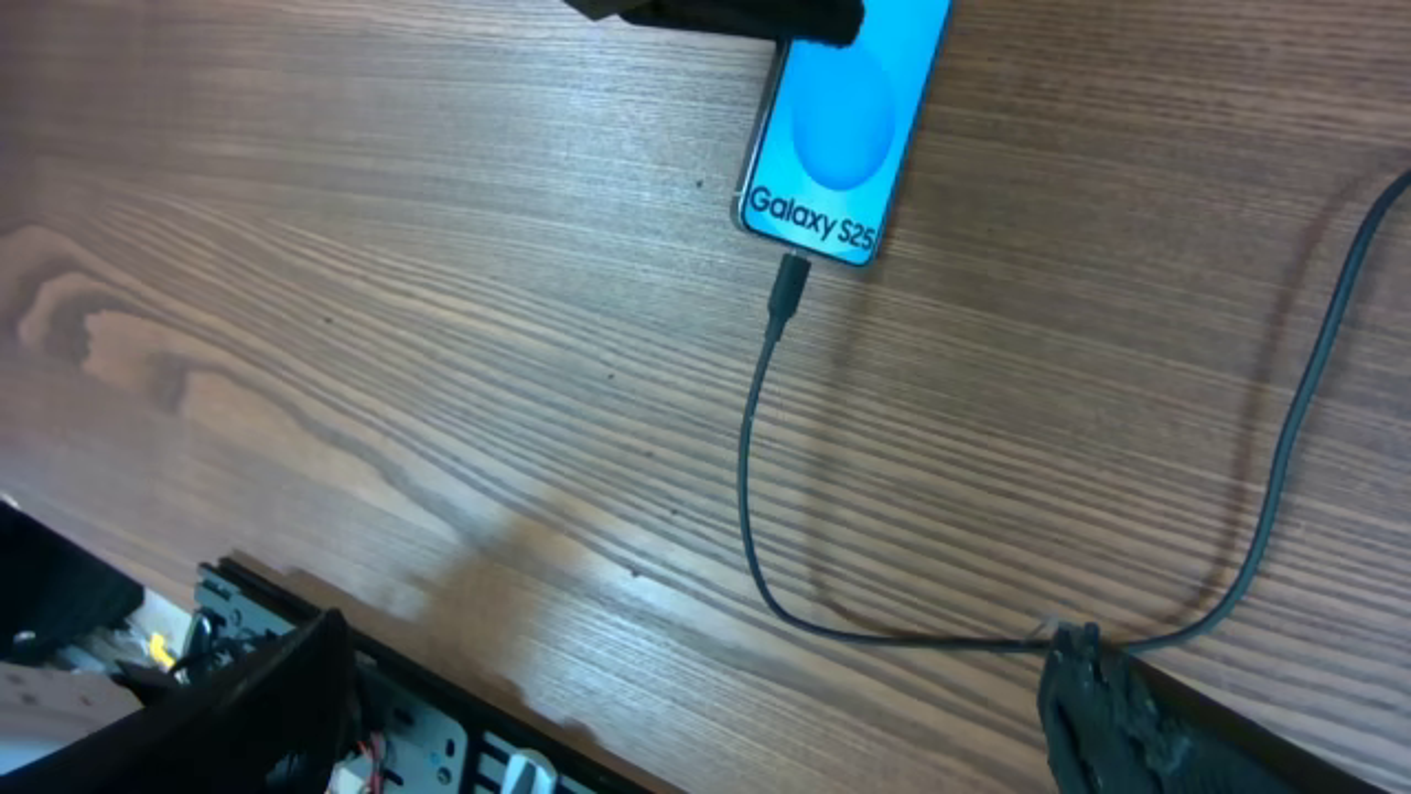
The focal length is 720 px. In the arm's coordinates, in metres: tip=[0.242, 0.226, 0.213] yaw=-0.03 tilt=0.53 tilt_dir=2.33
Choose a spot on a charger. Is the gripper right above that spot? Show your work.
Charger: at (788, 290)
Going straight down, the gripper lands at: (905, 451)
Error right in the image ≈ -0.052 m
Error up in the image ≈ 0.067 m
Image right, in the arm's axes = (cos(yaw), sin(yaw)) = (cos(-0.03), sin(-0.03)) = (1.000, -0.030)
Image up, in the arm's axes = (-sin(yaw), cos(yaw)) = (0.030, 1.000)
Move = error right × image right + error up × image up = -0.052 × (1.000, -0.030) + 0.067 × (0.030, 1.000) = (-0.050, 0.069) m
New position = tip + move = (0.242, 0.226) + (-0.050, 0.069) = (0.192, 0.295) m
Distance to move = √((-0.050)² + 0.069²) = 0.085 m
Lined up (within 0.02 m)? 0.085 ≥ 0.02, so no
